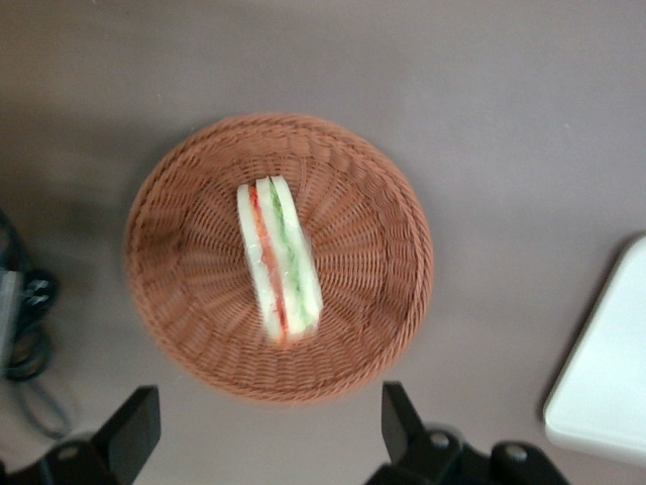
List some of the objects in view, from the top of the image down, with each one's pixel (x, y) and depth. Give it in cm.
wrapped sandwich: [281, 263], 32.0 cm
brown wicker basket: [190, 283], 41.9 cm
white plastic tray: [597, 405], 47.6 cm

